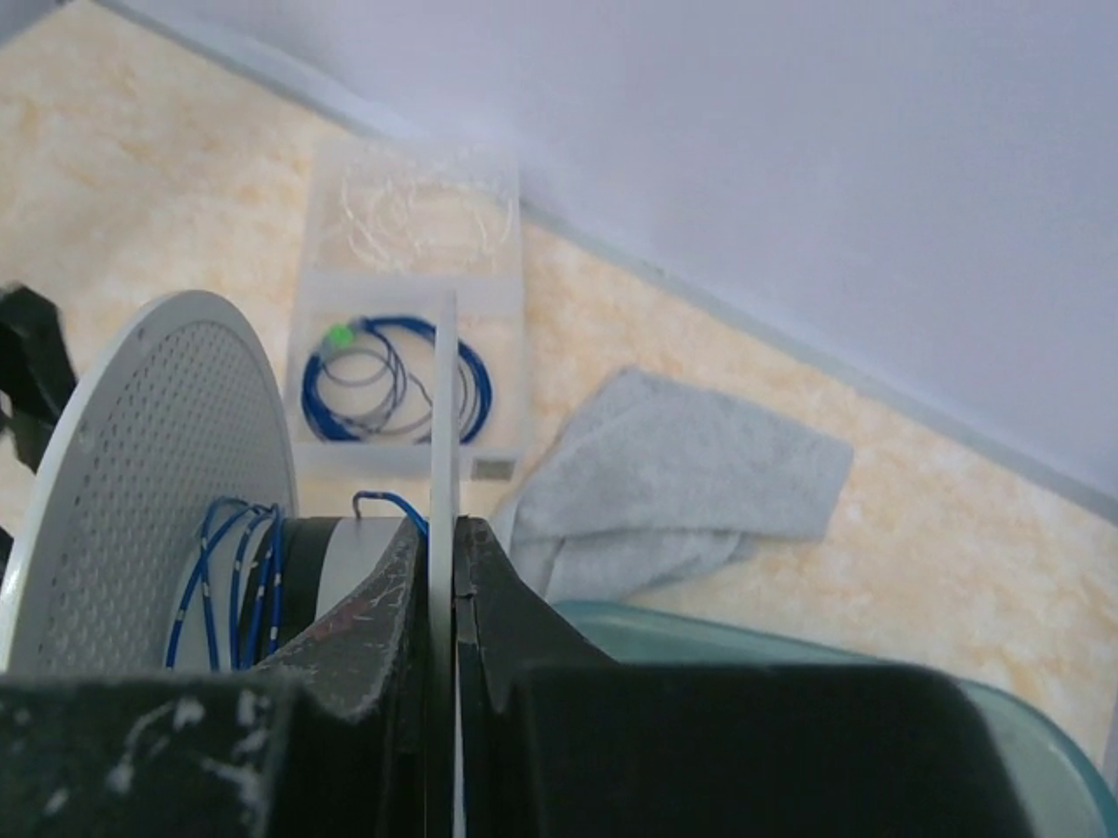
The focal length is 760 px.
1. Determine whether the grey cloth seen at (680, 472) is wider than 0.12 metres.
yes
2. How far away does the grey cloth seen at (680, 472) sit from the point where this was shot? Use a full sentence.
Relative to the camera, the grey cloth seen at (680, 472) sits at a depth of 52.8 centimetres.
